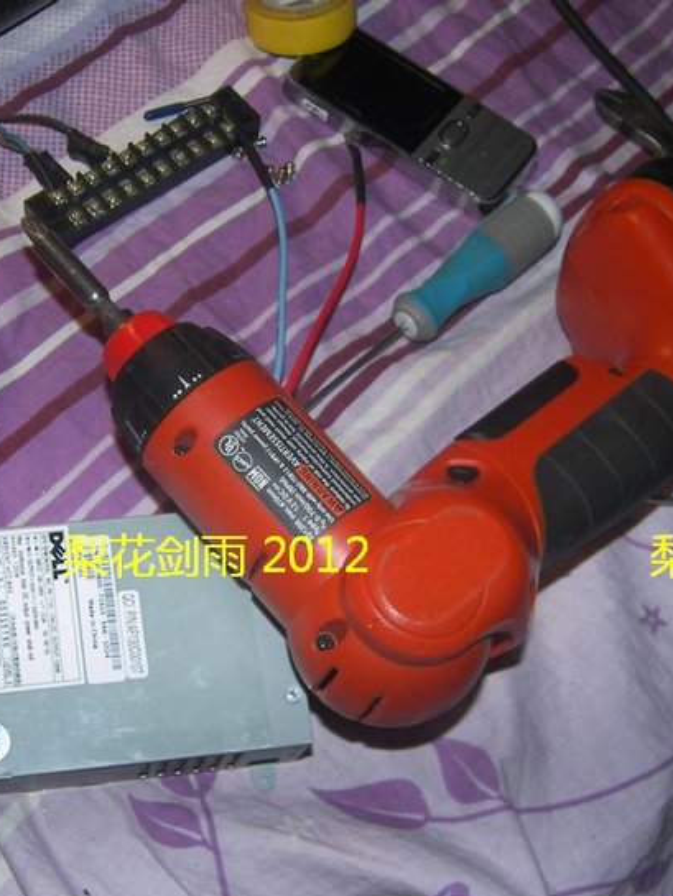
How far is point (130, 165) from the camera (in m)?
0.464
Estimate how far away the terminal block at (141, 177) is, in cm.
47.2
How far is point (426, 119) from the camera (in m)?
0.488
